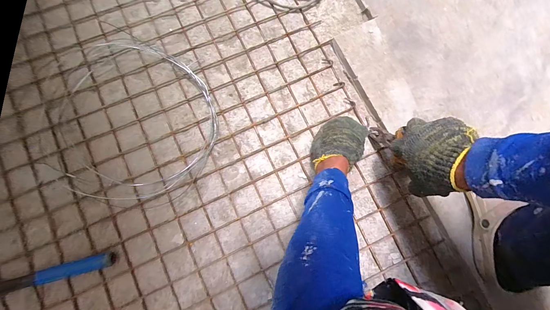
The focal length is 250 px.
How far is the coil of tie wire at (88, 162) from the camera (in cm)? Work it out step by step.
Edge pixels: (52, 125), (219, 124)
Actual size ≈ 33.9 cm
Apparent size = √((219 − 52)² + (125 − 124)²) = 167 px
Depth = focal length × actual size ÷ apparent size = 250 × 33.9 ÷ 167 = 50.7 cm
